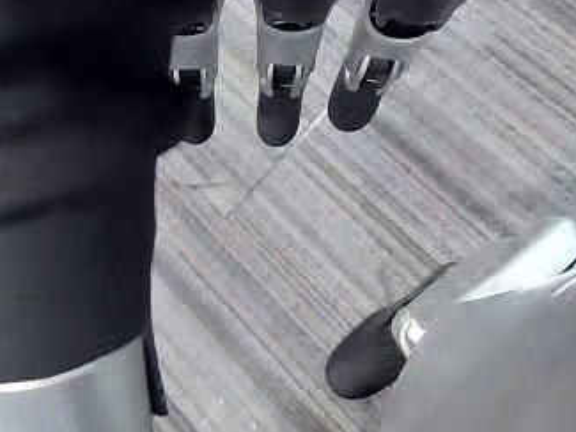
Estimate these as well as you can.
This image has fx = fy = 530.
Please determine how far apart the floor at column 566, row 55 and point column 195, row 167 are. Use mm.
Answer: 424 millimeters
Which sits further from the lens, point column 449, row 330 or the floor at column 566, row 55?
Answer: The floor at column 566, row 55
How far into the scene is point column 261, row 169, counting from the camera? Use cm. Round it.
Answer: 69 centimeters
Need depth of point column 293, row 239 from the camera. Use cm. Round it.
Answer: 67 centimeters
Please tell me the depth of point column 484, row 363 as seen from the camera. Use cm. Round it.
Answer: 16 centimeters
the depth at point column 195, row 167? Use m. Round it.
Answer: 0.71 meters
